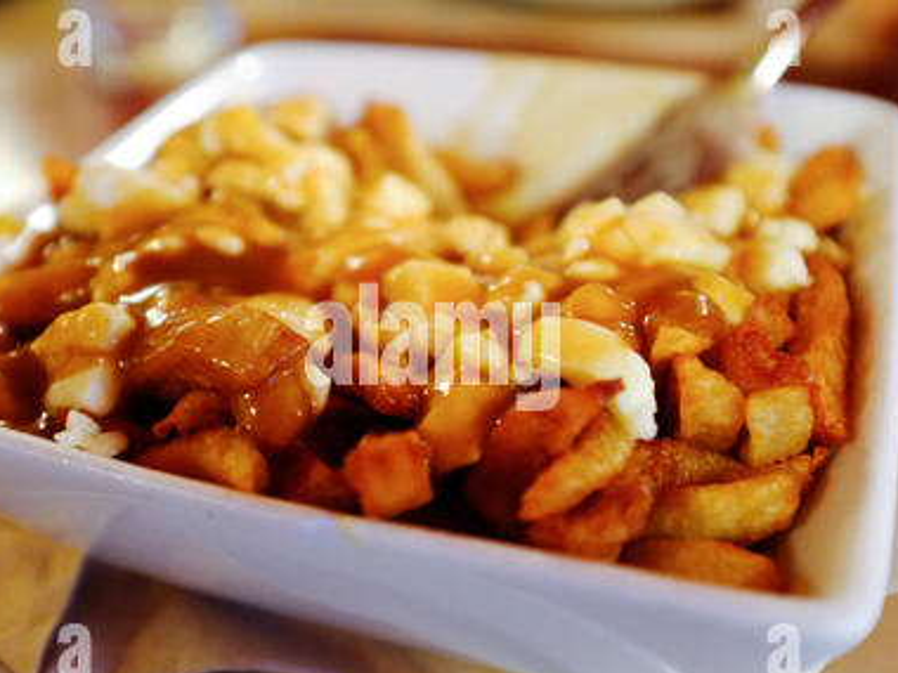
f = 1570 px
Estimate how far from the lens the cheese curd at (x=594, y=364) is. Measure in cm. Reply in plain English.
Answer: The depth of the cheese curd at (x=594, y=364) is 31.3 centimetres.
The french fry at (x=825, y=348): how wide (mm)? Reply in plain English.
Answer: For the french fry at (x=825, y=348), the width is 13 millimetres.
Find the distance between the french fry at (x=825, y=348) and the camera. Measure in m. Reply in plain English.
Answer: Measured from the camera, the french fry at (x=825, y=348) is 0.334 metres away.
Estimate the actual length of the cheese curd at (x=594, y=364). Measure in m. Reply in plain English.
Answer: End to end, the cheese curd at (x=594, y=364) spans about 0.030 metres.
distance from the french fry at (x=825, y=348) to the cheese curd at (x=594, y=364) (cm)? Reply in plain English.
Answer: The cheese curd at (x=594, y=364) lies at a distance from the french fry at (x=825, y=348) of about 5.5 centimetres.
